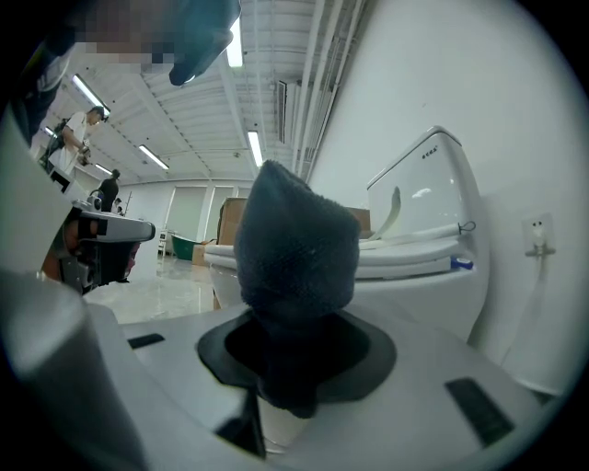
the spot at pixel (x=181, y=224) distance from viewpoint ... 381.8 cm
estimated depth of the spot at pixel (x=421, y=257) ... 12.7 cm
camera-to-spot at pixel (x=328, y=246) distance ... 6.8 cm
